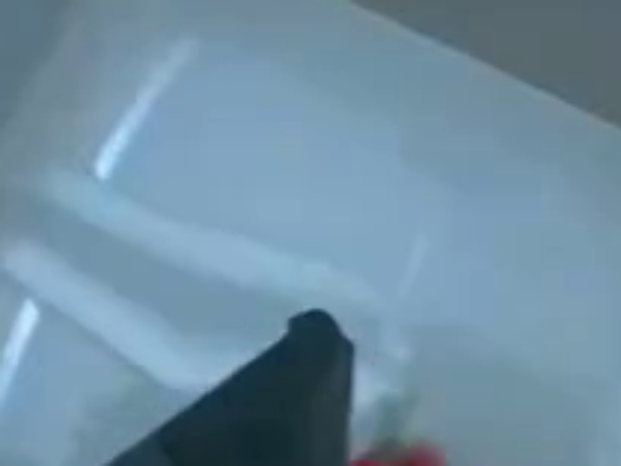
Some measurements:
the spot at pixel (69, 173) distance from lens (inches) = 8
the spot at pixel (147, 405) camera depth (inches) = 8
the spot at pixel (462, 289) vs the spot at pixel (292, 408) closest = spot at pixel (292, 408)
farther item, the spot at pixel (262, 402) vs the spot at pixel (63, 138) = spot at pixel (63, 138)
